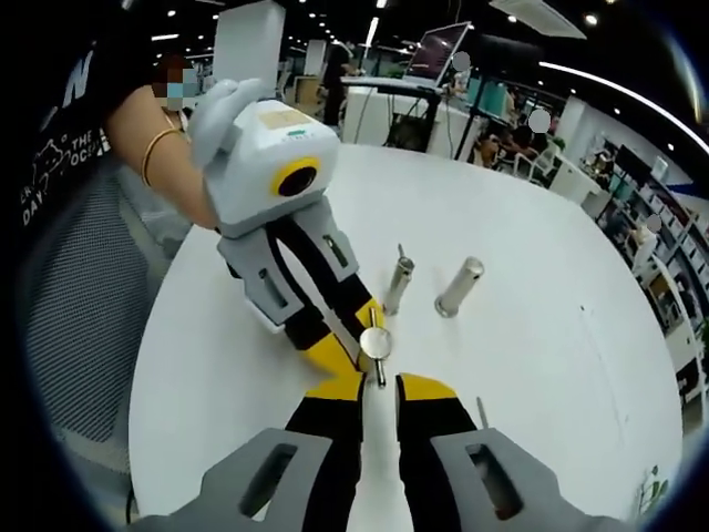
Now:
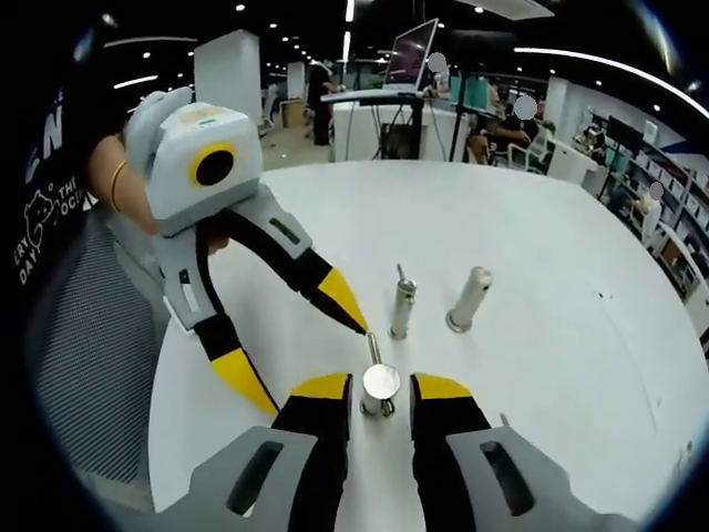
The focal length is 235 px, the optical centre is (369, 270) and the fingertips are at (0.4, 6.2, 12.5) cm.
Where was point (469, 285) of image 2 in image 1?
[461, 273]
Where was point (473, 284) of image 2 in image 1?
[465, 272]
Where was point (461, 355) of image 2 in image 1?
[445, 338]
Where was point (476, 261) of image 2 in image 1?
[471, 252]
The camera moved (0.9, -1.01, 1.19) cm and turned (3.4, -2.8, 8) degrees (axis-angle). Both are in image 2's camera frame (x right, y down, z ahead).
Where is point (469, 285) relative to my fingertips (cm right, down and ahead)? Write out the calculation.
Match in image 1: (461, 273)
Lens distortion: too large to triangulate
Depth: about 17.1 cm
Right of the camera: about 7.8 cm
Down from the camera: about 1.2 cm
From the fingertips = (right, down, depth) - fingertips = (7.8, 1.2, 17.1) - (0.4, 6.2, 12.5) = (7.4, -5.0, 4.6) cm
Between the fingers? no
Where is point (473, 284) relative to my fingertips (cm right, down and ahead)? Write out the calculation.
Match in image 1: (465, 272)
Lens distortion: too large to triangulate
Depth: about 16.6 cm
Right of the camera: about 8.0 cm
Down from the camera: about 1.1 cm
From the fingertips = (right, down, depth) - fingertips = (8.0, 1.1, 16.6) - (0.4, 6.2, 12.5) = (7.6, -5.1, 4.1) cm
Between the fingers? no
